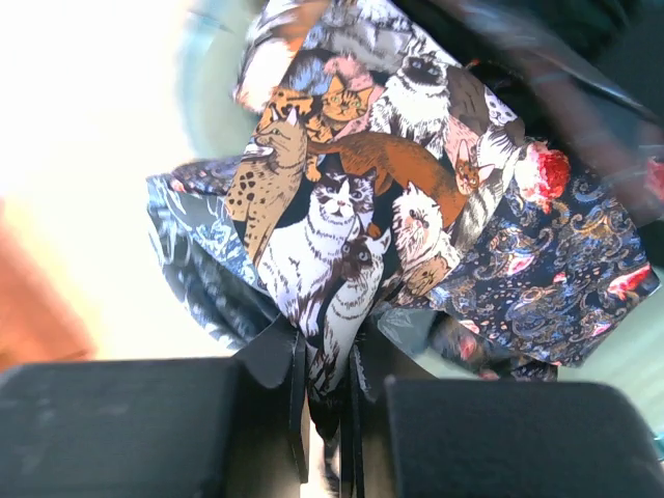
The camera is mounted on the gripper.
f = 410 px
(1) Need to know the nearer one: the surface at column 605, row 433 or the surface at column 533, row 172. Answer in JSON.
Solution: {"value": "surface at column 605, row 433"}
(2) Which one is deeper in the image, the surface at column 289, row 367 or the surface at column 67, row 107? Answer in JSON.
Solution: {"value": "surface at column 67, row 107"}
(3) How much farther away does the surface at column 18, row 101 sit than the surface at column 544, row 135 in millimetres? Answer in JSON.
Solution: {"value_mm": 287}
